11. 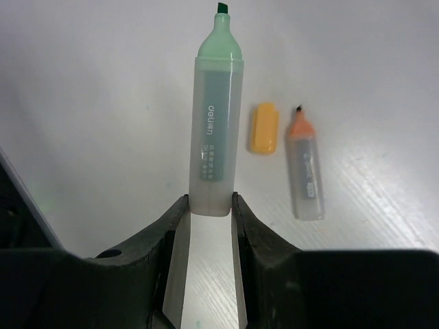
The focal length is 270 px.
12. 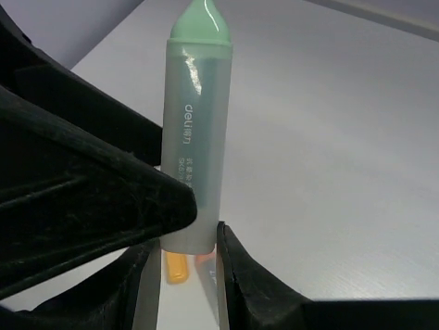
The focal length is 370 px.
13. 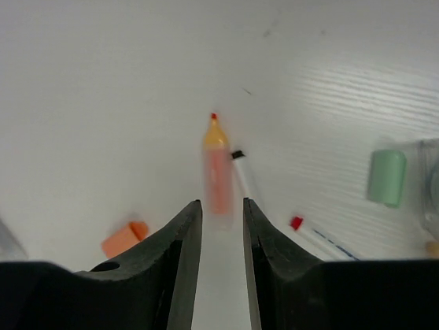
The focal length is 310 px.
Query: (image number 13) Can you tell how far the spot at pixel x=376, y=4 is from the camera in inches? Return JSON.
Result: {"result_in": 9.3}
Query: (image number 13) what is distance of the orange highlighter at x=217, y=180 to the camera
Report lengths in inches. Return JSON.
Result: {"result_in": 10.6}
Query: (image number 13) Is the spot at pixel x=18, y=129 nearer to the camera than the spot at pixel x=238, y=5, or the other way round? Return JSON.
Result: {"result": "spot at pixel x=238, y=5"}
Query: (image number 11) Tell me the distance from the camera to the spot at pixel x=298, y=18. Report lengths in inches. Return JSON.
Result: {"result_in": 9.9}
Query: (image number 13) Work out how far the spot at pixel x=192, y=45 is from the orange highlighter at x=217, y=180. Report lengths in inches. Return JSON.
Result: {"result_in": 4.8}
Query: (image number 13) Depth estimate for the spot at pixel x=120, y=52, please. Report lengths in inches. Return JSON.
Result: {"result_in": 11.7}
